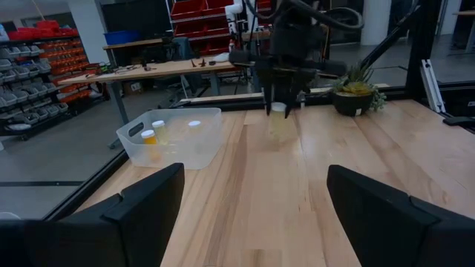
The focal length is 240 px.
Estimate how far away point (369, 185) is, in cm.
8.3
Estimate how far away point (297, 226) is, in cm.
31.4
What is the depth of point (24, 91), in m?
3.384
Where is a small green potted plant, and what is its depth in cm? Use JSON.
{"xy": [357, 96], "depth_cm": 58.4}
